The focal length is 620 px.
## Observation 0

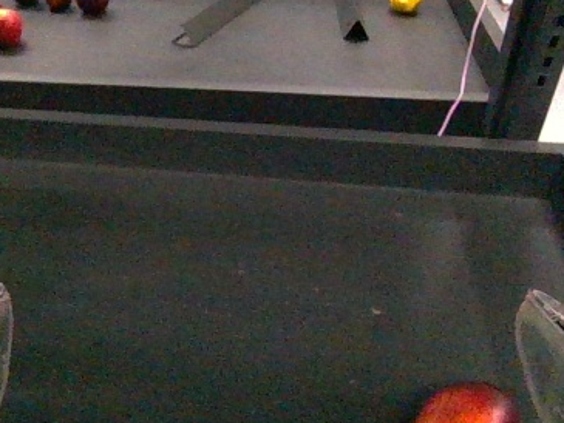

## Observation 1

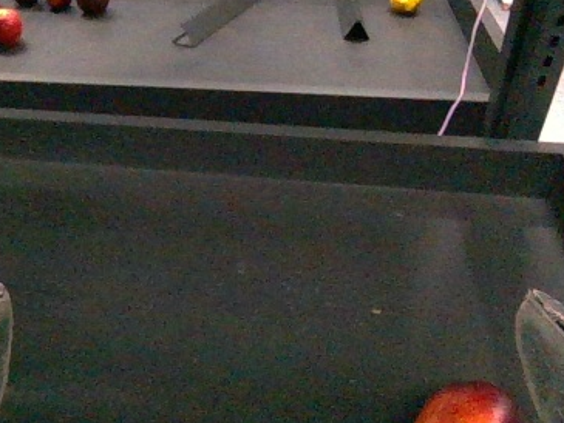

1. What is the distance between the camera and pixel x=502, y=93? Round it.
About 81 cm.
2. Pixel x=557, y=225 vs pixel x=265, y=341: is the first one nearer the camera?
nope
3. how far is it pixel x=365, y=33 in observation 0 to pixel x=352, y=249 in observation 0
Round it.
Close to 64 cm.
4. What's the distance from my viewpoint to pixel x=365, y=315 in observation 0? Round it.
64 cm.
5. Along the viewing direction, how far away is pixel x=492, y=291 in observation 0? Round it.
Around 69 cm.
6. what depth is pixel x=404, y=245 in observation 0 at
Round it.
Maybe 74 cm.
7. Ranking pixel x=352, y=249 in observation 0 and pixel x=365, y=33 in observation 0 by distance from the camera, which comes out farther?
Pixel x=365, y=33 in observation 0, I'd say.
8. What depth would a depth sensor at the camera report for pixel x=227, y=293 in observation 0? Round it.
65 cm.
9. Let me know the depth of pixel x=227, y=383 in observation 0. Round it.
It's 57 cm away.
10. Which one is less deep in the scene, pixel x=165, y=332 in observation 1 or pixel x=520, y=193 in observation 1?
Pixel x=165, y=332 in observation 1 is closer.
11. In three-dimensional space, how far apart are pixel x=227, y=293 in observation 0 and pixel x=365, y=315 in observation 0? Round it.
Roughly 14 cm in a straight line.
